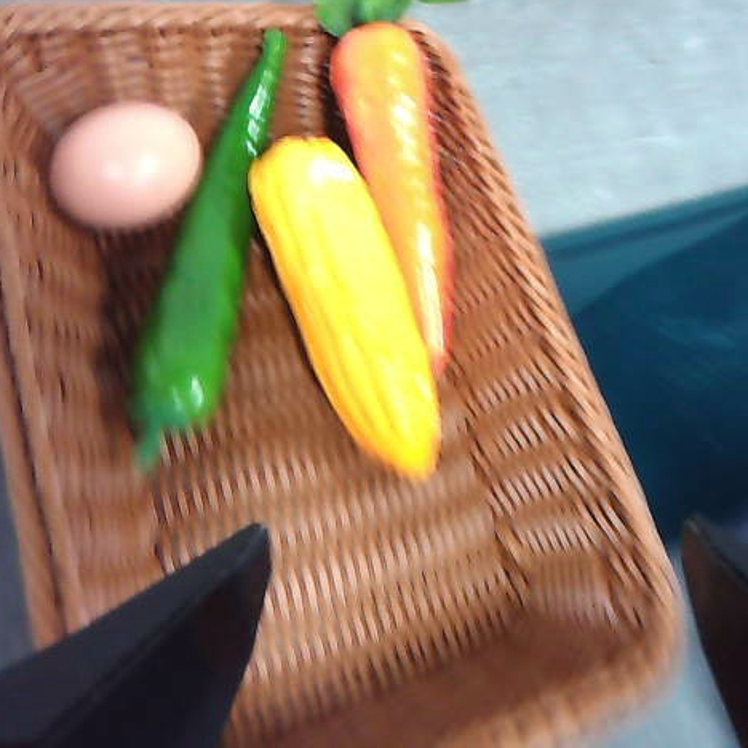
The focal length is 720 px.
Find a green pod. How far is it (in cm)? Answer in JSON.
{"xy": [195, 293], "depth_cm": 27.1}
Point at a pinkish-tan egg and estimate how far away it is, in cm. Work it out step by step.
Position in the image: (123, 162)
Edge pixels: (126, 103), (126, 230)
Apparent size = 230 - 103 = 127 px
Real size: about 4.8 cm
Depth = focal length * real size / apparent size = 720 * 4.8 / 127 = 27.2 cm
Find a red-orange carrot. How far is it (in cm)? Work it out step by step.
Position in the image: (392, 157)
Edge pixels: (364, 25), (450, 301)
Apparent size = sqrt((450 - 364)^2 + (301 - 25)^2) = 289 px
Real size: about 11.8 cm
Depth = focal length * real size / apparent size = 720 * 11.8 / 289 = 29.4 cm
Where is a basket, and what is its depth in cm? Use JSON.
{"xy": [563, 509], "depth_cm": 28.8}
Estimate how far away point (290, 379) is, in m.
0.30
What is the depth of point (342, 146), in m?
0.34
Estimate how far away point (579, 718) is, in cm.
23.5
